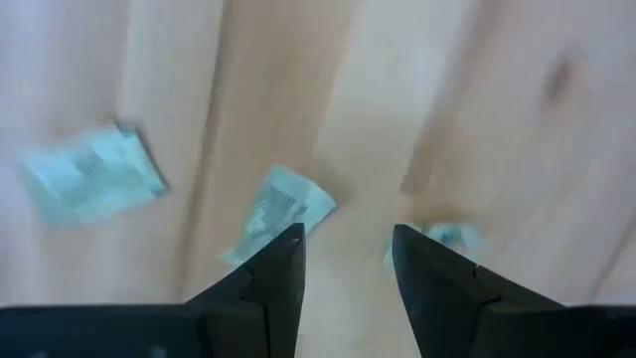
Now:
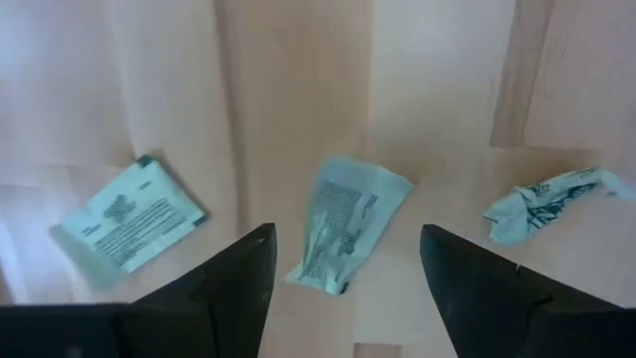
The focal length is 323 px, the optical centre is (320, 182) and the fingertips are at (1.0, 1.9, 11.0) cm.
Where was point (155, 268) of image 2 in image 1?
[110, 224]
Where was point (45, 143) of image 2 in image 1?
[39, 92]
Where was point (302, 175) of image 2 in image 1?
[253, 175]
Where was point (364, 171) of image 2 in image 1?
[301, 184]
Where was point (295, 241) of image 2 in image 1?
[235, 225]
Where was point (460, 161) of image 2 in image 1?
[375, 196]
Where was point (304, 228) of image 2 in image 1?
[244, 217]
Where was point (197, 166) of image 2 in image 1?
[168, 145]
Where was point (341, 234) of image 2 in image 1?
[273, 229]
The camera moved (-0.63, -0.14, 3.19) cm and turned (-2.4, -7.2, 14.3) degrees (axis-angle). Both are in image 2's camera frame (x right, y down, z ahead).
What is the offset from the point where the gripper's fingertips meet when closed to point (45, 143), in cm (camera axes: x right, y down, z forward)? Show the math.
In image 1: (39, 92)
Lens distortion: small
Without the rotation = (39, 92) rotated by (2.4, 7.2, -14.3) degrees = (88, 148)
Shift in x = 88 - 45 = 43 px
Pixels from centre = 88 - 320 = -232 px
Depth = (focal length · move right - pixels from centre · move ahead) / shift = (323 · (-0.63) - (-232) · 3.19) / 43 = (-203.49 - (-740.08)) / 43 = 536.59 / 43 = 12.5 cm
Right of the camera ≈ -10.8 cm
Down from the camera ≈ -1.5 cm
Offset = (right, down, depth) - fingertips = (-10.8, -1.5, 12.5) - (1.0, 1.9, 11.0) = (-11.8, -3.4, 1.5) cm
Between the fingers? no
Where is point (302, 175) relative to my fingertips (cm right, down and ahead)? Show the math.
In image 1: (253, 175)
Lens distortion: small
Without the rotation = (253, 175) rotated by (2.4, 7.2, -14.3) degrees = (293, 173)
Shift in x = 293 - 302 = -9 px, too small to triangulate
Depth by eye ≈ 12.2 cm
Right of the camera = (x - centre x) · depth / focal length = (302 - 320) · 12.2 / 323 = -0.7 cm
Down from the camera = (y - centre y) · depth / focal length = (175 - 182) · 12.2 / 323 = -0.3 cm
Offset = (right, down, depth) - fingertips = (-0.7, -0.3, 12.2) - (1.0, 1.9, 11.0) = (-1.7, -2.2, 1.2) cm
Between the fingers? no
